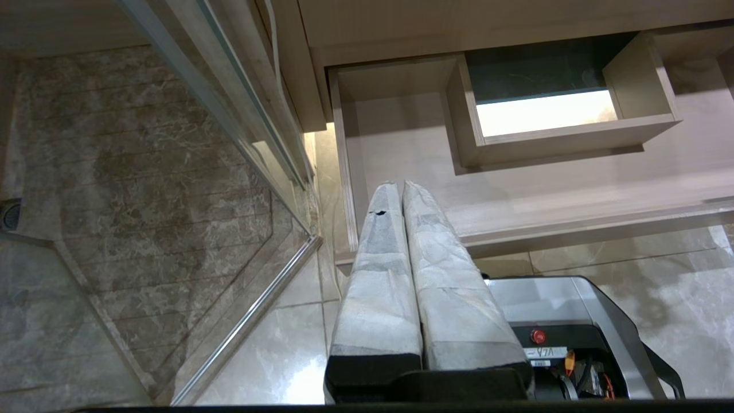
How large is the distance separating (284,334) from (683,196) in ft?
3.267

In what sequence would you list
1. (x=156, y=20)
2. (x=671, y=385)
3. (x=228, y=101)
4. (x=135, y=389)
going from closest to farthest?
(x=156, y=20), (x=228, y=101), (x=671, y=385), (x=135, y=389)

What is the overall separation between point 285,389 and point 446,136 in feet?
2.435

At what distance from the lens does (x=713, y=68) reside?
0.898 metres

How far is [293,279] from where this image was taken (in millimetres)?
1012

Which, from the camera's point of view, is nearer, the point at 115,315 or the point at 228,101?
the point at 228,101

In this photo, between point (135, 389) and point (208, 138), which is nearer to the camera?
point (135, 389)

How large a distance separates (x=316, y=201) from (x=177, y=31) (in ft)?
2.367

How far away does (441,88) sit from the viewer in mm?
861

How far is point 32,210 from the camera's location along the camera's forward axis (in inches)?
40.95

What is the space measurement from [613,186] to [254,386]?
3.223 feet

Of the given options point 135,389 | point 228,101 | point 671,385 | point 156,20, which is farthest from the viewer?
point 135,389

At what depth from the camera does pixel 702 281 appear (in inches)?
40.61

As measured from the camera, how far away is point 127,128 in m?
1.104

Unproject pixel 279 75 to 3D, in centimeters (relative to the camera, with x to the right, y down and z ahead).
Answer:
(-15.3, -24.7, 66.1)

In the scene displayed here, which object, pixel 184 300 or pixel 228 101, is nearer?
pixel 228 101

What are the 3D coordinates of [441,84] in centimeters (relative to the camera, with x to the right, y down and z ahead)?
(17.3, -29.5, 84.6)

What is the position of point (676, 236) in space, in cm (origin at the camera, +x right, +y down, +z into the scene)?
(89.4, 6.3, 106.1)

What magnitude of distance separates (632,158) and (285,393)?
1006 millimetres

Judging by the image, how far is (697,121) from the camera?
86.7cm

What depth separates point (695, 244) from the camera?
105.7 centimetres

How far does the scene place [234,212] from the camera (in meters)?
1.040

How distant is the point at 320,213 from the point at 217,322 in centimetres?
38.8
